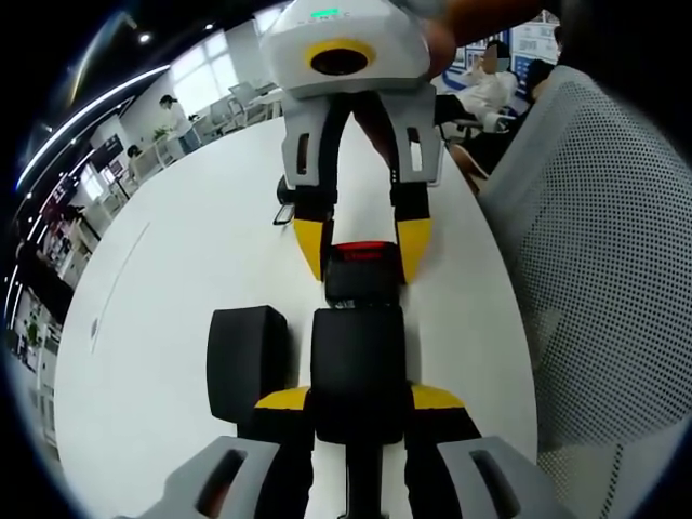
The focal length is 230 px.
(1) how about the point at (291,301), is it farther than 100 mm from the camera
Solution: Yes
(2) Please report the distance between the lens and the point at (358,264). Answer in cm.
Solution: 15.6 cm
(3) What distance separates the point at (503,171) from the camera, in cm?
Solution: 18.9 cm
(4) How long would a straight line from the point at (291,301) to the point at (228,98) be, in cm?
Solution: 372.7 cm
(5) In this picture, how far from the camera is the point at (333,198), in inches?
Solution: 6.1 in
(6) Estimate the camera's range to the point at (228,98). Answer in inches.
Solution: 87.0 in
